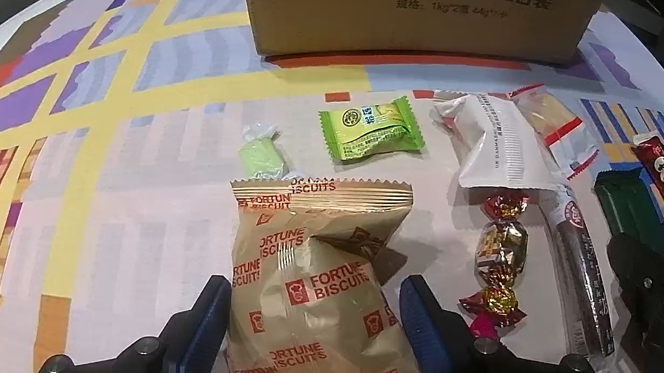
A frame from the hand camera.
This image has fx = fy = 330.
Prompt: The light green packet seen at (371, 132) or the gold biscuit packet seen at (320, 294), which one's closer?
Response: The gold biscuit packet

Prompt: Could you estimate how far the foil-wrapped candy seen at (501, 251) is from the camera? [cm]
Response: 10.9 cm

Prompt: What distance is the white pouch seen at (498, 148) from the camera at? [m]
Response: 0.120 m

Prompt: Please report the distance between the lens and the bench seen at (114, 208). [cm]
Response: 14.9 cm

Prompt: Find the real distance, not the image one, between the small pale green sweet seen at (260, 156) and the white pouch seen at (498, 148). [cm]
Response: 10.2 cm

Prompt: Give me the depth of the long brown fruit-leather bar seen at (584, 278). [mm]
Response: 102 mm

